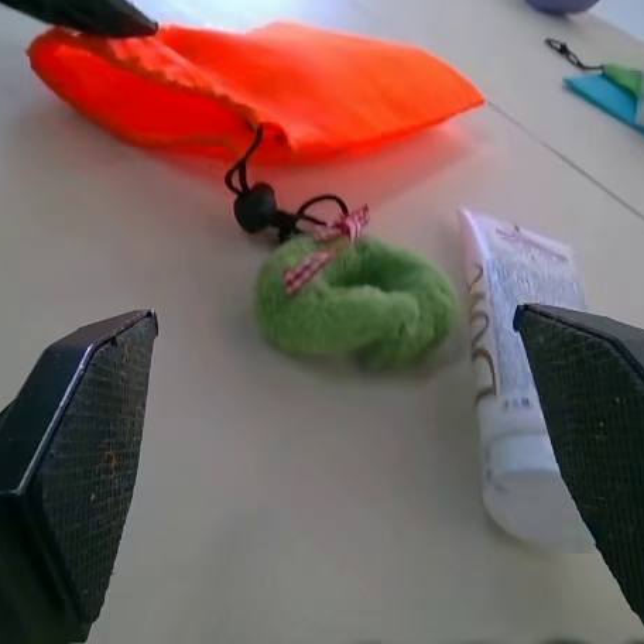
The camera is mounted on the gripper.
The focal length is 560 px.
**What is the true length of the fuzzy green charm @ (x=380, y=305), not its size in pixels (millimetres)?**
69mm

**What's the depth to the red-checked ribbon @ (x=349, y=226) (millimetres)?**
203mm

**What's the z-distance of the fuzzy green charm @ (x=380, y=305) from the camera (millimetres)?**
173mm

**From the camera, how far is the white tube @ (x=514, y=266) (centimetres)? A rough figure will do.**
21cm

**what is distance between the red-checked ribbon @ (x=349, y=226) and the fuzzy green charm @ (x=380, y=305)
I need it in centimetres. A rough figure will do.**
4cm

